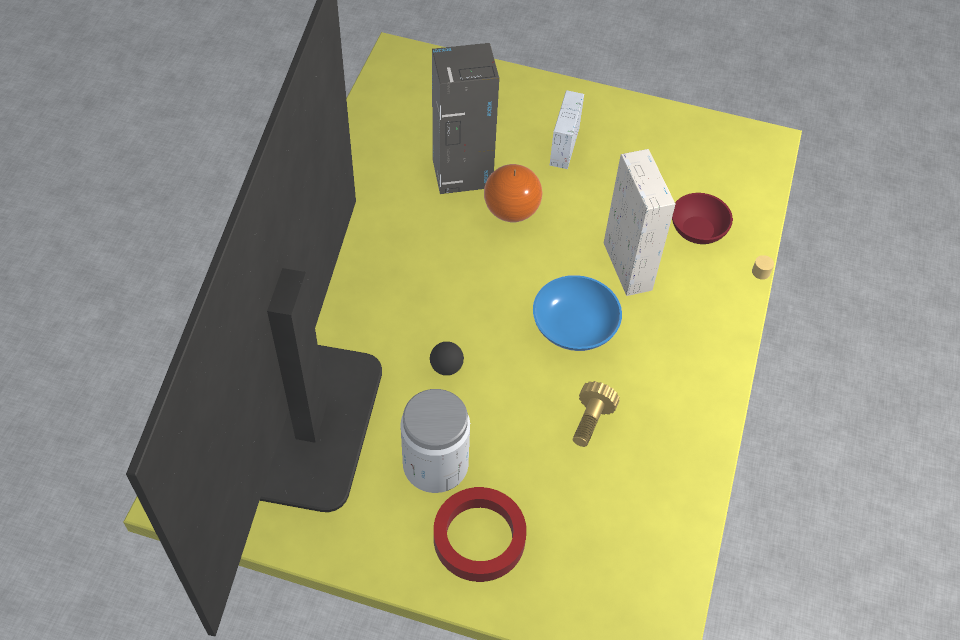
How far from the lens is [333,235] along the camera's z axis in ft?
4.526

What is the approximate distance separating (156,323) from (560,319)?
3.801 ft

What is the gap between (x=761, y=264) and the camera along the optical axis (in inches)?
59.42

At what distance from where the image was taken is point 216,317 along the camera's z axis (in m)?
0.976

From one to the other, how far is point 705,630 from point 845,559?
0.308 meters

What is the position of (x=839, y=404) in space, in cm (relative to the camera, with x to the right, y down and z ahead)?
(72.5, 17.0, 227.0)

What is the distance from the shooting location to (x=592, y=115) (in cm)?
168.6

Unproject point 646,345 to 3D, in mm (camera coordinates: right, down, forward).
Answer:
(215, 33, 1456)

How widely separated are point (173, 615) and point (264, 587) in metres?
0.163

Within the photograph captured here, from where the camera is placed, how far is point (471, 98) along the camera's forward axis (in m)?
1.445

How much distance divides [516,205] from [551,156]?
0.136 metres

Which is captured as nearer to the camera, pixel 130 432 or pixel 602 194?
pixel 602 194

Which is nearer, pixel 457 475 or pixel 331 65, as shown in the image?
pixel 331 65

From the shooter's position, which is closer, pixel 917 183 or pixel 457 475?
pixel 457 475

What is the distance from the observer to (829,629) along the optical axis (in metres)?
2.006

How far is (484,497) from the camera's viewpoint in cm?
130.2

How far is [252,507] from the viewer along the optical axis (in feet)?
3.968

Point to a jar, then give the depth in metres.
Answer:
[435,440], 1.233 metres
